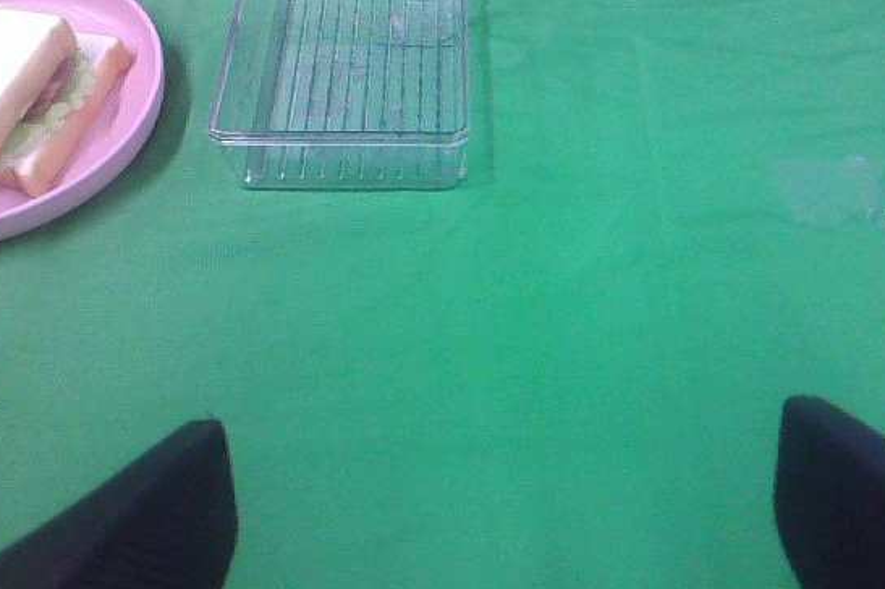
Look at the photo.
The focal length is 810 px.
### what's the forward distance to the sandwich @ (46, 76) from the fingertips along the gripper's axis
34.8 centimetres

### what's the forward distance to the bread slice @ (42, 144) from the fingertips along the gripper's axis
32.2 centimetres

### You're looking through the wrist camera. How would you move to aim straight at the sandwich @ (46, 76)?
23.3 centimetres to the left; 0.4 centimetres up

